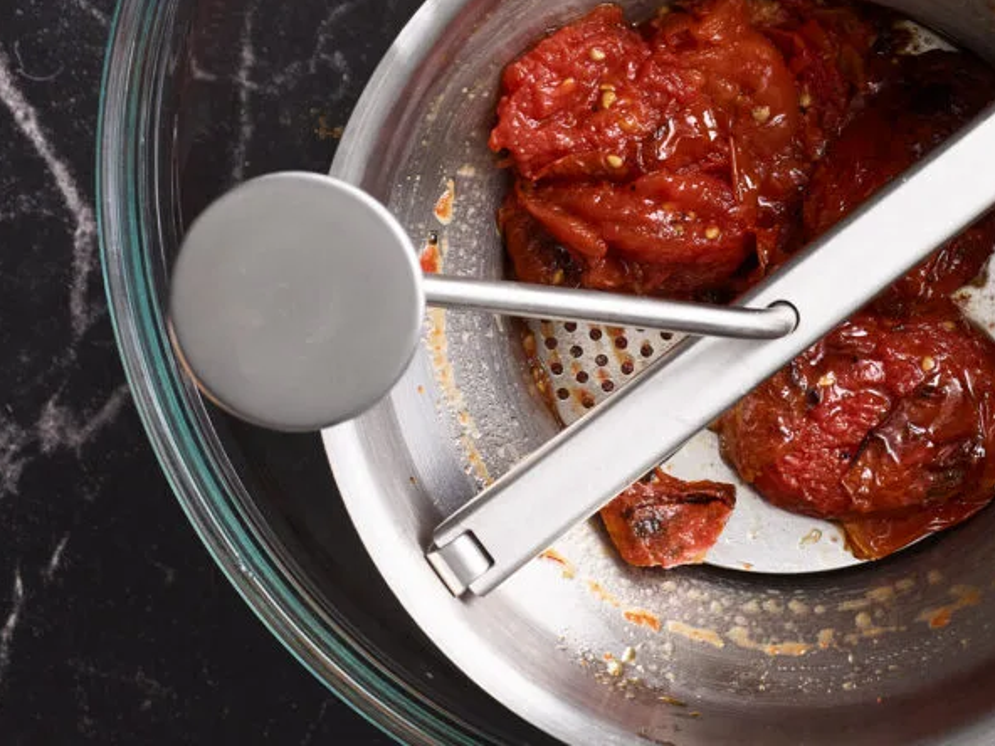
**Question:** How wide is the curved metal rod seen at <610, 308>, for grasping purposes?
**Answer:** In reality, the curved metal rod seen at <610, 308> is 0.006m wide.

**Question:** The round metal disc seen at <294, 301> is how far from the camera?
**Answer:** The round metal disc seen at <294, 301> is at a depth of 0.310m.

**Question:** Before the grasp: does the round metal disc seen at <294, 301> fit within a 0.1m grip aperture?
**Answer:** Yes.

